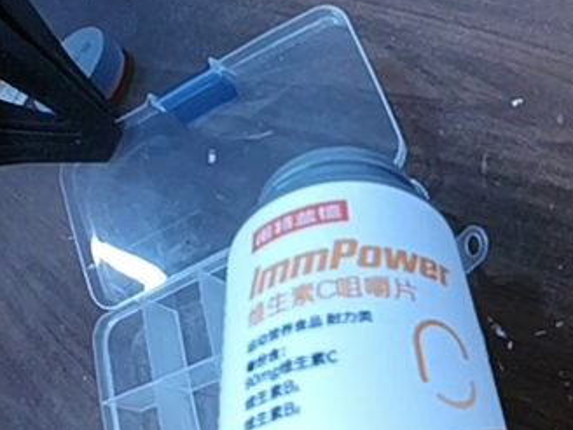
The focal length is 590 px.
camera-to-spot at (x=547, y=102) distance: 6.9 in.
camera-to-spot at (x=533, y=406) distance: 5.7 in.
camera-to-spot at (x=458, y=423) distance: 3.2 in.
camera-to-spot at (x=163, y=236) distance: 8.9 in.
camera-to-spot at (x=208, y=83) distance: 8.4 in.
